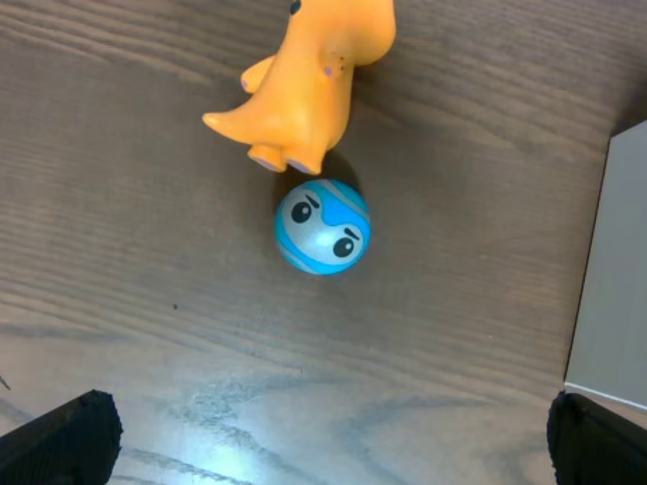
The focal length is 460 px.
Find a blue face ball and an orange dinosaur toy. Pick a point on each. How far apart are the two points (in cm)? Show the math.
Blue face ball: pixel (322, 231), depth ≈ 25.6 cm
Orange dinosaur toy: pixel (288, 120), depth ≈ 26.3 cm
Difference across the image ≈ 6.6 cm
Depth difference = 26.3 - 25.6 = 0.7 cm
Total distance = sqrt(difference across the image^2 + depth difference^2) = sqrt(6.6^2 + 0.7^2) = 6.6 cm
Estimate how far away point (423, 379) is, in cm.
31.3
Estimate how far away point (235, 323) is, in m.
0.306
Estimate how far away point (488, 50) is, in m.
0.339
